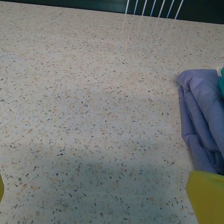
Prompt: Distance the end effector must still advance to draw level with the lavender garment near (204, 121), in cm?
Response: That'd be 9.6 centimeters.

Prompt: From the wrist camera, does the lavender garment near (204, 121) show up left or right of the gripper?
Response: From what I can see, right.

